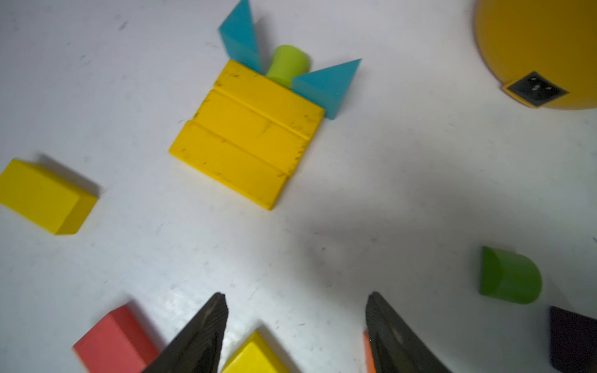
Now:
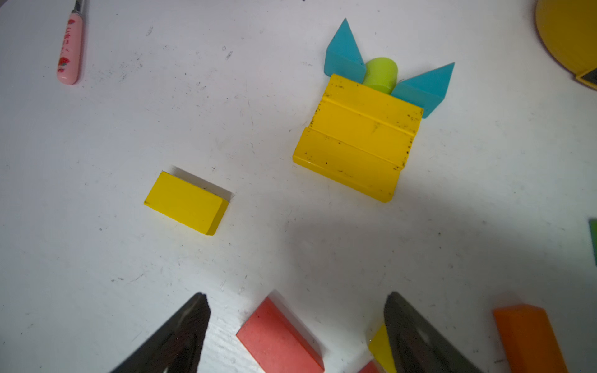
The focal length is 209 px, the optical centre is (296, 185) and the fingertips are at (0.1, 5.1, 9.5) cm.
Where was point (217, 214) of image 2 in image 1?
[72, 212]
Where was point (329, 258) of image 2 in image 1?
[200, 267]
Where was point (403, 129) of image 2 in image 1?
[297, 131]
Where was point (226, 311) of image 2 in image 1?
[78, 319]
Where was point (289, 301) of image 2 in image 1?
[149, 311]
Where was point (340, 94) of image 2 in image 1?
[233, 84]
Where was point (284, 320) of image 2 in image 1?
[138, 331]
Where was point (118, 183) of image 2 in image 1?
out of view
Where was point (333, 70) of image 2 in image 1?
[233, 55]
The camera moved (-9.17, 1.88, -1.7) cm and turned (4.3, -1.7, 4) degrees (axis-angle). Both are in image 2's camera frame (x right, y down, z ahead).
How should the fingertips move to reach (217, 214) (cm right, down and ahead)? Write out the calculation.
Match in image 1: (72, 212)
Lens distortion: small
With the camera's turn undone = (72, 212) rotated by (-4.3, 1.7, -4) degrees = (85, 242)
Parallax in x = 85 − 217 = -132 px
Pixels from centre = 85 − 296 = -211 px
Depth = (focal length × move right − pixels from centre × move ahead) / parallax = (209 × (-9.17) − (-211) × (-1.7)) / (-132) = (-1916.53 − 358.7) / (-132) = -2275.23 / (-132) = 17.2 cm
Right of the camera ≈ -6.5 cm
Down from the camera ≈ 2.2 cm
From the fingertips = (right, down, depth) − fingertips = (-6.5, 2.2, 17.2) − (0.1, 5.1, 9.5) = (-6.6, -2.9, 7.7) cm
Between the fingers? no
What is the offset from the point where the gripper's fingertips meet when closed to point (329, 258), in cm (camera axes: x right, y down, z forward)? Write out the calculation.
Match in image 1: (200, 267)
Lens distortion: small
With the camera's turn undone = (200, 267) rotated by (-4.3, 1.7, -4) degrees = (211, 291)
Parallax in x = 211 − 329 = -118 px
Pixels from centre = 211 − 296 = -85 px
Depth = (focal length × move right − pixels from centre × move ahead) / parallax = (209 × (-9.17) − (-85) × (-1.7)) / (-118) = (-1916.53 − 144.5) / (-118) = -2061.03 / (-118) = 17.5 cm
Right of the camera ≈ 2.8 cm
Down from the camera ≈ 5.7 cm
From the fingertips = (right, down, depth) − fingertips = (2.8, 5.7, 17.5) − (0.1, 5.1, 9.5) = (2.7, 0.6, 8.0) cm
Between the fingers? no
